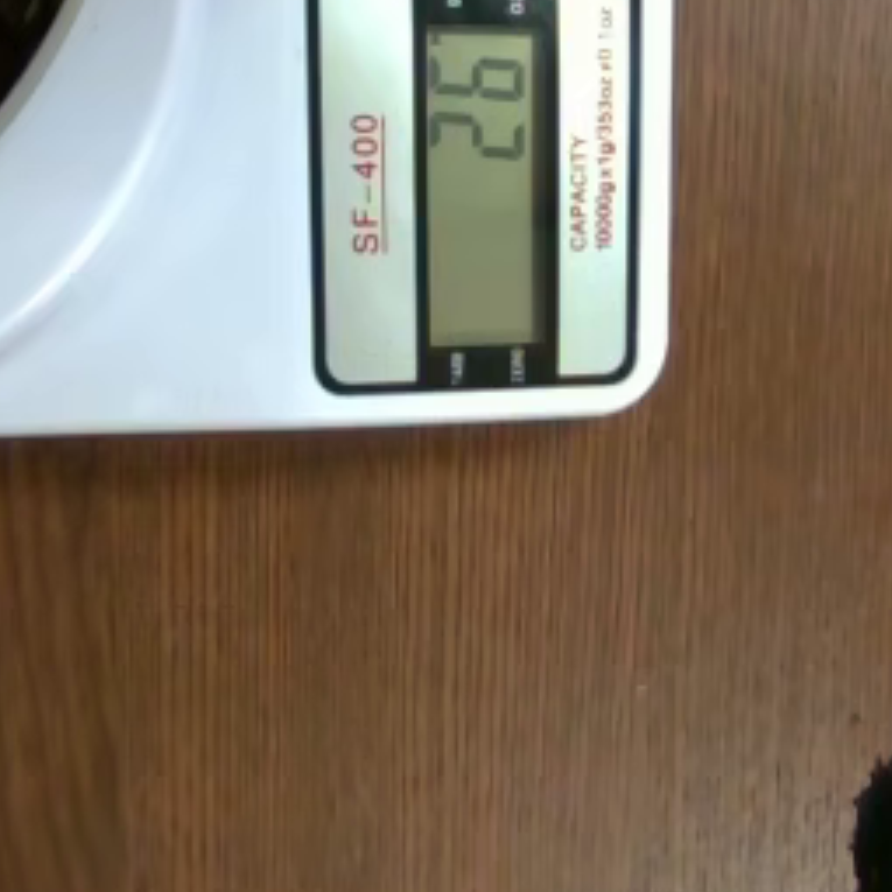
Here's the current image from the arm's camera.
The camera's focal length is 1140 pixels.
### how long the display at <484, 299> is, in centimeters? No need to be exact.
About 5 cm

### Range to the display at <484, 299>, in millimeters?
About 192 mm

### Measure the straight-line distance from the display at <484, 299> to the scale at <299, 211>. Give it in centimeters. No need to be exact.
About 3 cm

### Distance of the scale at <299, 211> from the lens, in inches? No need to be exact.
About 7 in

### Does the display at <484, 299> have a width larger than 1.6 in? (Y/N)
N

